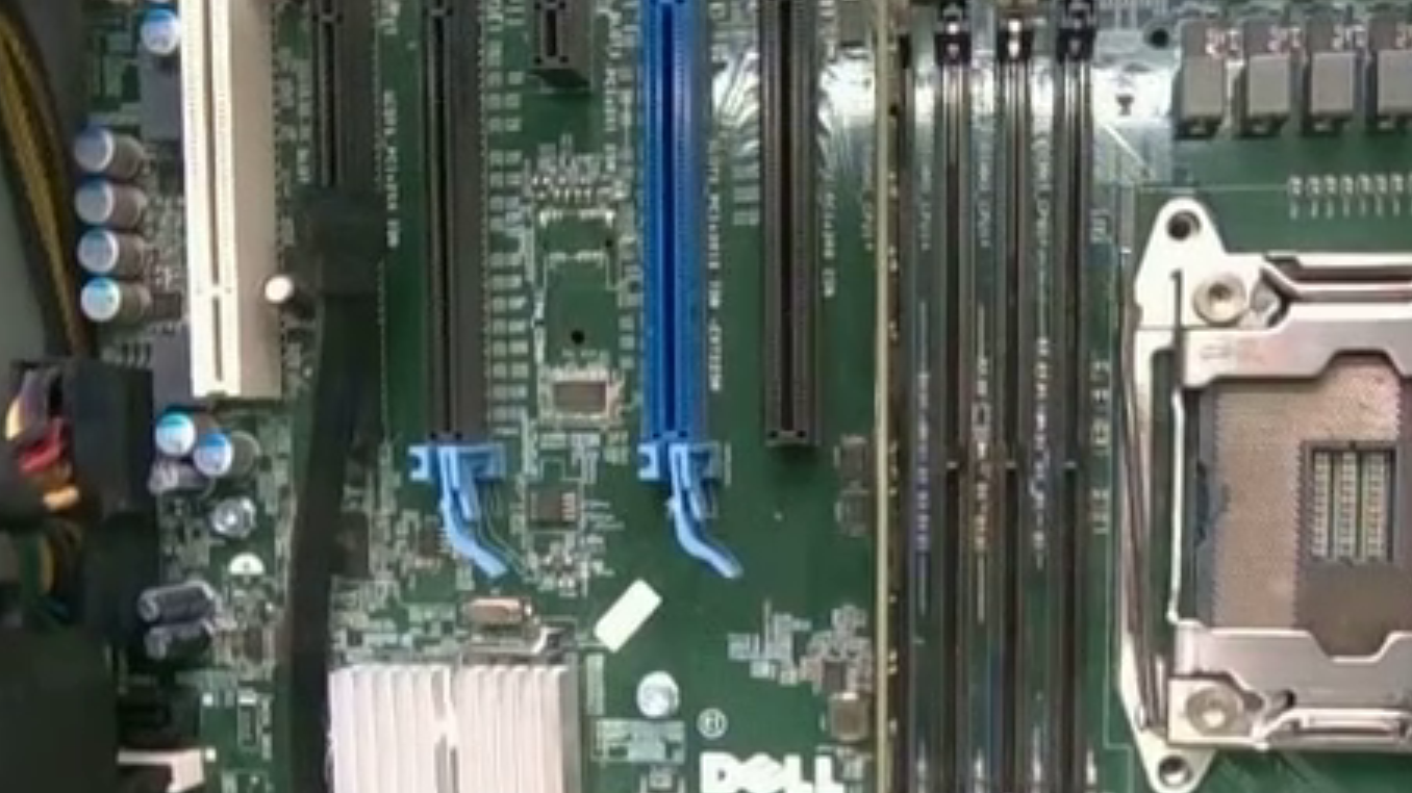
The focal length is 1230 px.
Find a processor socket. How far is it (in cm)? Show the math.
Location: (1354, 426)
Edges: (1349, 751), (1358, 254)
Apparent size = sqrt((1358 - 1349)^2 + (751 - 254)^2) = 497 px
Real size ≈ 8.3 cm
Distance = focal length * real size / apparent size = 1230 * 8.3 / 497 = 20.5 cm
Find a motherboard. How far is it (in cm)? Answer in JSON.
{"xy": [1023, 263], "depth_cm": 21.1}
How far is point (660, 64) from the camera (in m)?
0.209
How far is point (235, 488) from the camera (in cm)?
23.3
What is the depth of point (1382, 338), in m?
0.202
